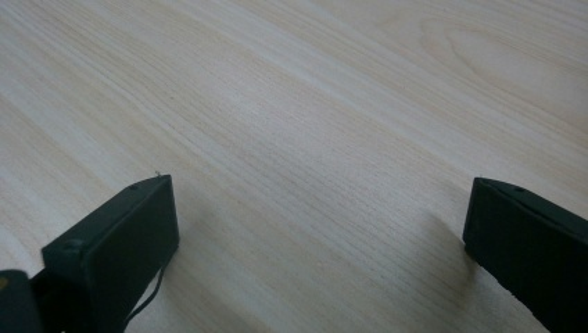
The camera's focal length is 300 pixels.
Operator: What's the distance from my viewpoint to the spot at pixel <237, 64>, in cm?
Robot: 13.3 cm
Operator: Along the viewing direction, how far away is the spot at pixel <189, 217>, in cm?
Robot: 10.2 cm
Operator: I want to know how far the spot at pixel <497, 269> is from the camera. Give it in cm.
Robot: 7.4 cm
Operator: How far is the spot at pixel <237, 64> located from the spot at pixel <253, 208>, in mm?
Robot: 68 mm
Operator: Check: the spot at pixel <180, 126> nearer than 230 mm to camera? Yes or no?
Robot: yes
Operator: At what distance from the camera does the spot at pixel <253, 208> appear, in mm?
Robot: 103 mm
